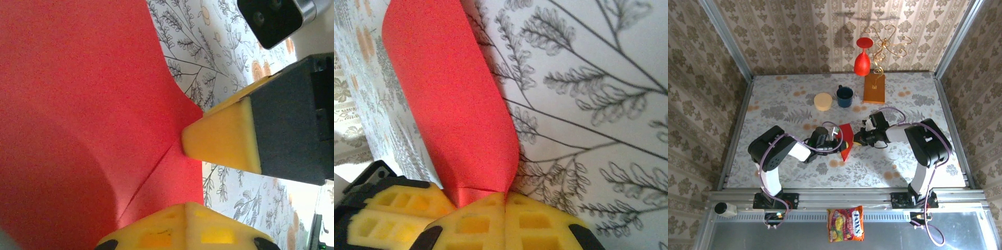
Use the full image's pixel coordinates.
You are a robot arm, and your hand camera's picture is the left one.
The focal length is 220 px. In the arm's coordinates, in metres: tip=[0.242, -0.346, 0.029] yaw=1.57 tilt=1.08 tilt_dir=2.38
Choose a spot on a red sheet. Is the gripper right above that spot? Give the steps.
Red sheet: pixel (73, 112)
Going straight down, the gripper lands at: (162, 213)
Error right in the picture ≈ -0.047 m
Error up in the picture ≈ 0.036 m
Picture right, in the arm's axes = (cos(yaw), sin(yaw)) = (cos(1.57), sin(1.57)) = (0.001, 1.000)
Picture up, in the arm's axes = (-sin(yaw), cos(yaw)) = (-1.000, 0.001)
Move = error right × picture right + error up × picture up = -0.047 × (0.001, 1.000) + 0.036 × (-1.000, 0.001) = (-0.036, -0.047) m
New position = tip + move = (0.242, -0.346) + (-0.036, -0.047) = (0.206, -0.393) m
Distance to move = √((-0.036)² + (-0.047)²) = 0.059 m
Lined up (within 0.02 m)? 0.059 ≥ 0.02, so no
